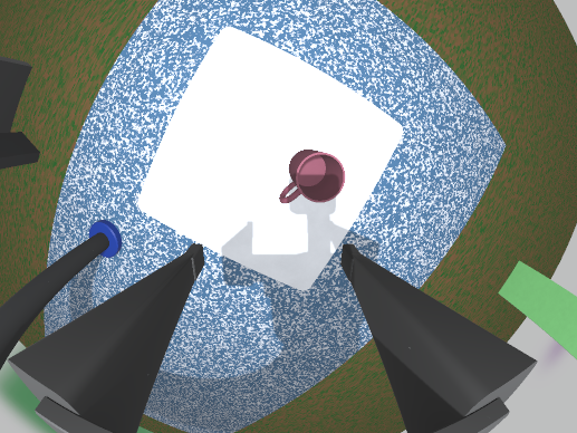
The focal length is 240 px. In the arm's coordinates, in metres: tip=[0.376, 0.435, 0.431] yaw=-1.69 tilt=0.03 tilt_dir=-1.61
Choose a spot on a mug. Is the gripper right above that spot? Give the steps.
Mug: at (314, 176)
Going straight down, the gripper lands at: (268, 173)
Offset right in the picture ≈ 0.087 m
Offset up in the picture ≈ -0.007 m
Picture right, in the arm's axes = (cos(yaw), sin(yaw)) = (cos(-1.69), sin(-1.69)) = (-0.119, -0.993)
Picture up, in the arm's axes = (-sin(yaw), cos(yaw)) = (0.993, -0.119)
Move = offset right × picture right + offset up × picture up = 0.087 × (-0.119, -0.993) + (-0.007) × (0.993, -0.119) = (-0.017, -0.086) m
Target = tip + move = (0.376, 0.435) + (-0.017, -0.086) = (0.359, 0.349) m
Length of the move = √((-0.017)² + (-0.086)²) = 0.088 m
Lined up (within 0.02 m)? 0.088 ≥ 0.02, so no
